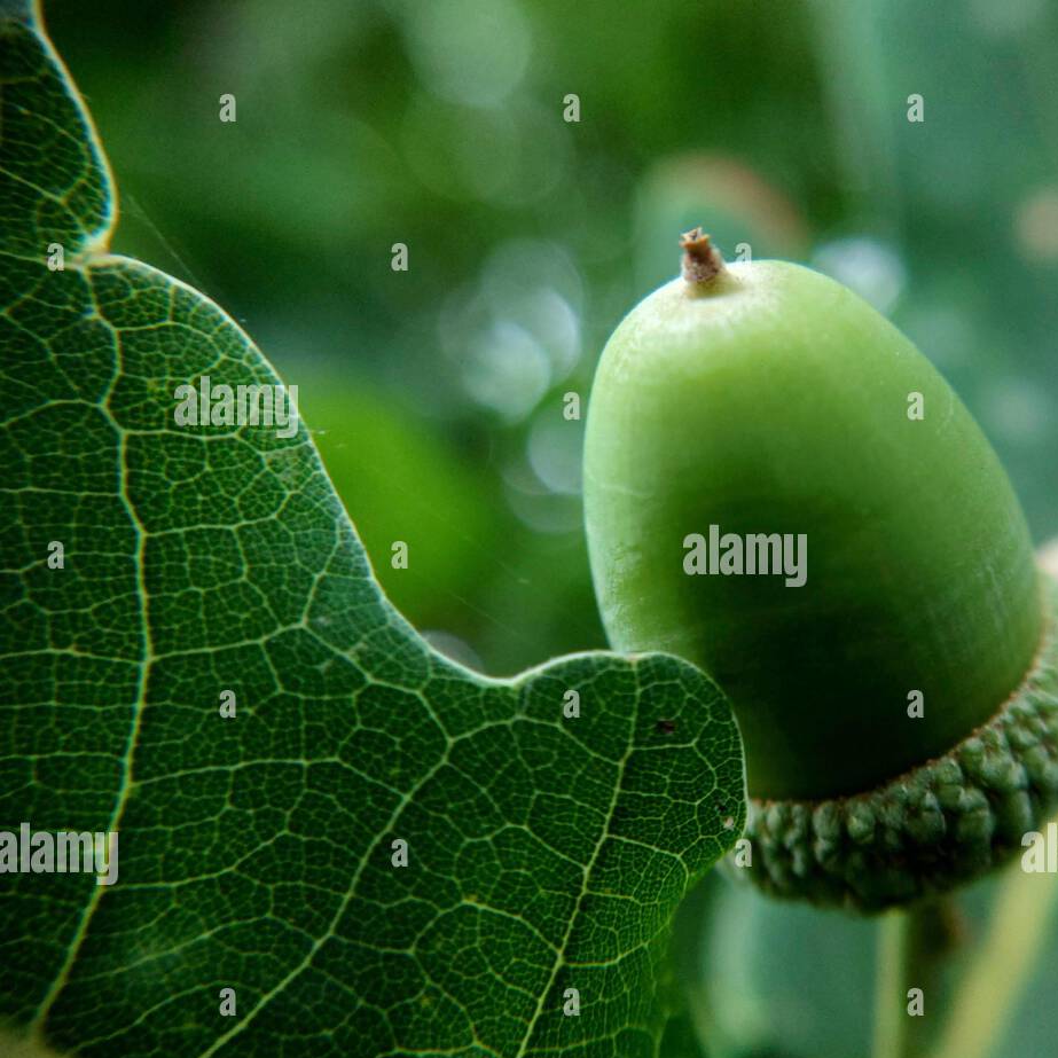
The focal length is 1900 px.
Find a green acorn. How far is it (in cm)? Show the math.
Location: (835, 581)
Endpoints: (686, 236), (984, 868)
Size in the image = √((984 − 686)² + (868 − 236)²) = 699 px
True size ≈ 2.5 cm
Depth = focal length × true size ÷ size in the image = 1900 × 2.5 ÷ 699 = 6.8 cm
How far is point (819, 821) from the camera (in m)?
0.073
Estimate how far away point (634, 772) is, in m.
0.071
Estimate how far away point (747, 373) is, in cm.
6.5
